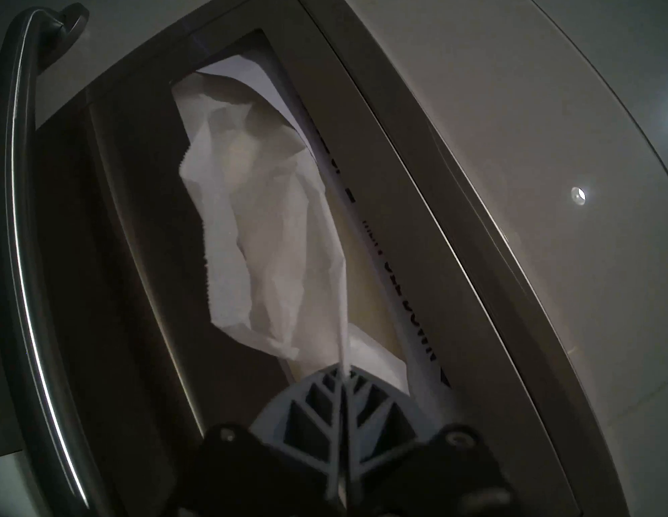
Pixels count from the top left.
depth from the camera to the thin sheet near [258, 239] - 172 millimetres
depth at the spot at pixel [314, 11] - 215 millimetres
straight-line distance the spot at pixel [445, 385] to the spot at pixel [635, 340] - 107 millimetres
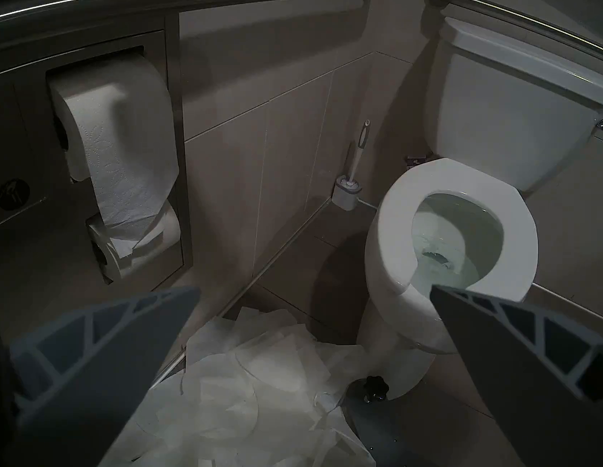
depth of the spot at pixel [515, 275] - 652 millimetres
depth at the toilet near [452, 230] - 934 millimetres
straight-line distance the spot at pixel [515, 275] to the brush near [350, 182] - 815 millimetres
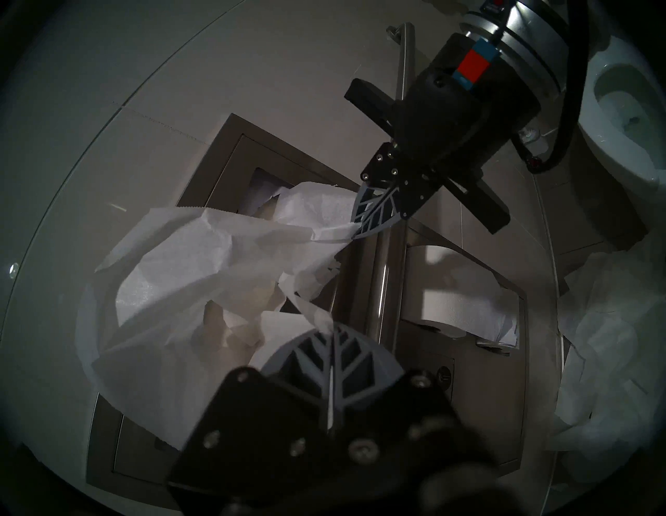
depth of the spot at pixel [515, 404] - 477 millimetres
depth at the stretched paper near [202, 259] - 172 millimetres
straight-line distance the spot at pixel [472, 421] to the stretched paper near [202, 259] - 491 millimetres
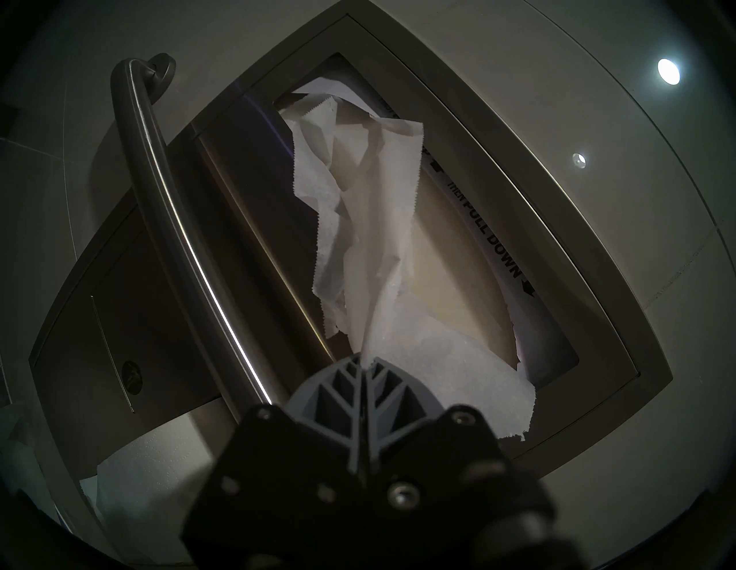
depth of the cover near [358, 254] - 167 millimetres
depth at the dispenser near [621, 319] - 166 millimetres
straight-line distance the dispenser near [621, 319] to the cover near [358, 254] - 186 millimetres
